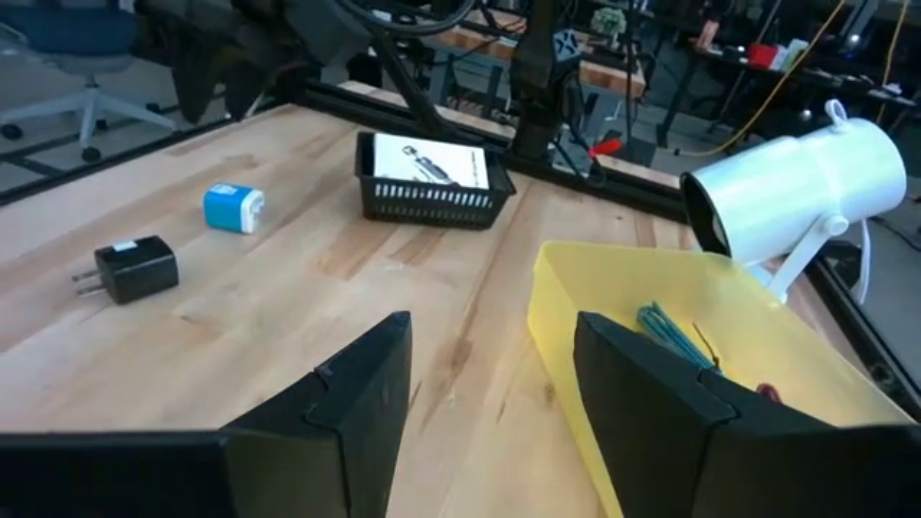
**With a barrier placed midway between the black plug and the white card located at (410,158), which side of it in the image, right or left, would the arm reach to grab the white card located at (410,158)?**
right

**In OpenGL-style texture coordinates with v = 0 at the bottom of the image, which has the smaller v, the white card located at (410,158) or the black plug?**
the black plug

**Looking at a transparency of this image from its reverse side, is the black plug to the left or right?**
right

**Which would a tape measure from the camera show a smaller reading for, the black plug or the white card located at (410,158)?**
the black plug

